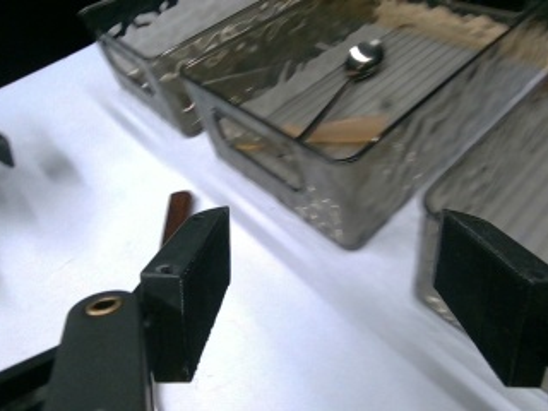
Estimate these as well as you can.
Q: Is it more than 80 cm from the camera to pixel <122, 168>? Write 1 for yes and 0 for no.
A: 0
